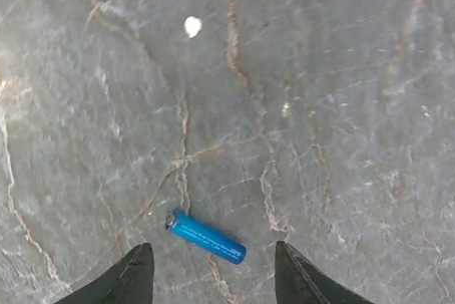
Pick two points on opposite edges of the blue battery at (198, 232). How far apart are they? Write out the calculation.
True span: about 4.3 cm
Edge pixels: (169, 217), (245, 257)
Span in the image = sqrt((245 - 169)^2 + (257 - 217)^2) = 86 px
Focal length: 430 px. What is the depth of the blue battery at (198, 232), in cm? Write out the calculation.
Distance = focal length * true span / span in the image = 430 * 4.3 / 86 = 21.5 cm
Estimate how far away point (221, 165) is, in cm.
19.9
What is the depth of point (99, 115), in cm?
17.4
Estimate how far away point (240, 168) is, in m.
0.20
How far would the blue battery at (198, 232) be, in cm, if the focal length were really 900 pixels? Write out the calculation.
Distance = focal length * true span / span in the image = 900 * 4.3 / 86 = 45.0 cm
